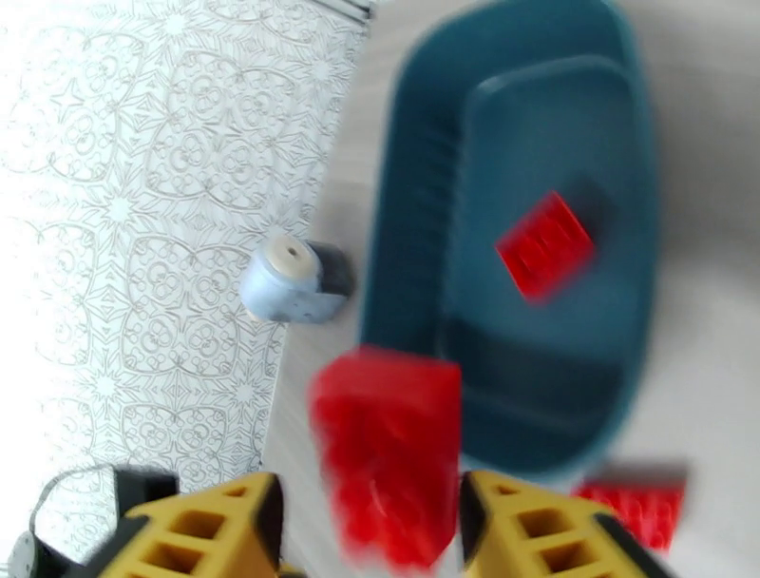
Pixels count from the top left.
1. How close are the fingertips to the red brick seen at x=389, y=455, distance-wise? I need it in m. Answer in a sentence.
The fingertips are 0.010 metres from the red brick seen at x=389, y=455.
2. How much should the hand move in the plane perpendicular to the gripper's axis to point right at the teal bin seen at x=531, y=143? I need it in m. Reply in plain English.
0.093 metres to the right and 0.065 metres up to line up with the teal bin seen at x=531, y=143.
3. Ignoring left-right and up-down, how far ahead of the fingers along the gripper's axis is the teal bin seen at x=531, y=143? I need it in m. Tell me briefly.
The teal bin seen at x=531, y=143: 0.182 metres.
